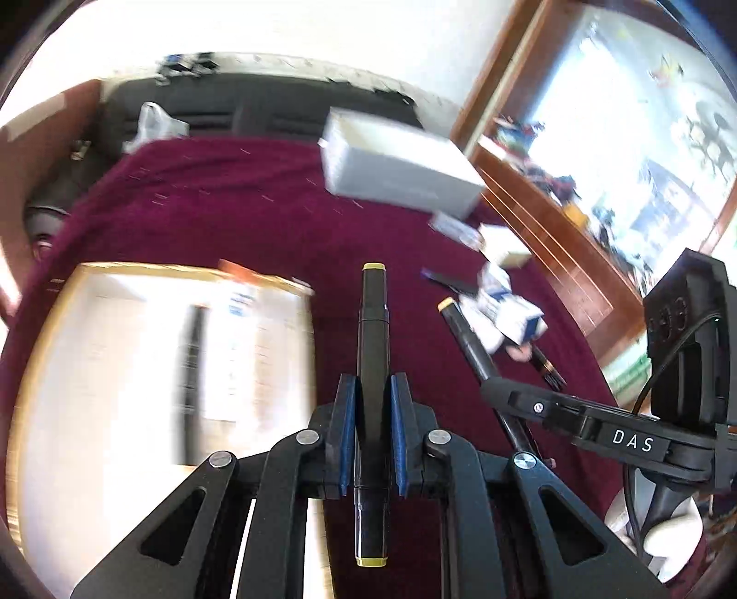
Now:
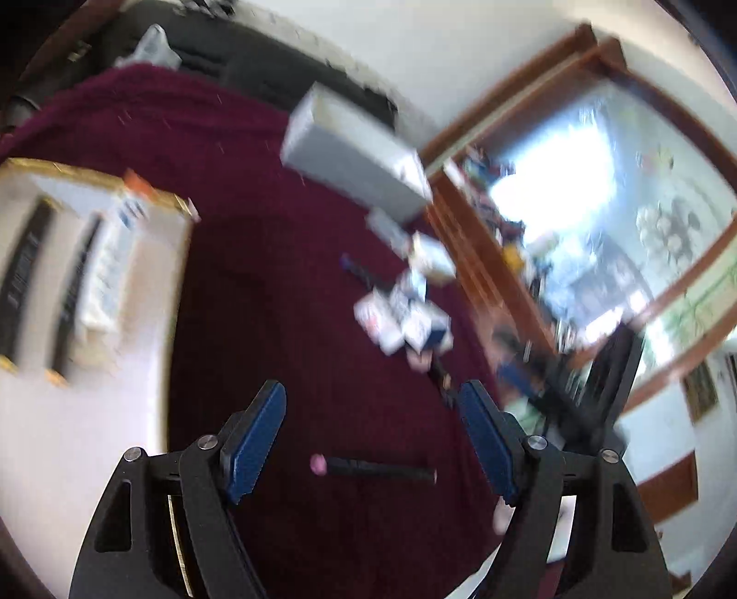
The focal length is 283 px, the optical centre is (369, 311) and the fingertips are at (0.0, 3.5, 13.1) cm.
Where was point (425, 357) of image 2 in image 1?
[526, 347]
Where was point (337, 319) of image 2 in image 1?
[433, 332]
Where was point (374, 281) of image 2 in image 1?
[458, 287]
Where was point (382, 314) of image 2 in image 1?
[476, 317]
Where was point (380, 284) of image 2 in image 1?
[465, 289]
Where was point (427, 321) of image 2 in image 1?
[520, 312]
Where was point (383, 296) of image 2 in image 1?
[472, 299]
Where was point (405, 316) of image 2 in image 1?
[498, 312]
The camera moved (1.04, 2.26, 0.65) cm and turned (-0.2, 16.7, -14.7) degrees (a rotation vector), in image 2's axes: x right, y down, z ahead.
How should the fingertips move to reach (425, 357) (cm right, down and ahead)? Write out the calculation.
Match in image 1: (526, 347)
Lens distortion: too large to triangulate
Depth by eye ~ 35.2 cm
Right of the camera ~ 7.2 cm
Down from the camera ~ 5.8 cm
From the fingertips = (right, down, depth) - fingertips = (7.2, 5.8, 35.2) - (0.0, 3.5, 13.1) = (7.2, 2.3, 22.1) cm
Between the fingers? no
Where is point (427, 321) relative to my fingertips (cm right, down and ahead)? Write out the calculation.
Match in image 1: (520, 312)
Lens distortion: too large to triangulate
Depth by eye ~ 31.2 cm
Right of the camera = (x - centre x) * depth / focal length = (427 - 369) * 31.2 / 283 = 6.4 cm
Down from the camera = (y - centre y) * depth / focal length = (321 - 311) * 31.2 / 283 = 1.1 cm
From the fingertips = (right, down, depth) - fingertips = (6.4, 1.1, 31.2) - (0.0, 3.5, 13.1) = (6.4, -2.4, 18.1) cm
Between the fingers? no
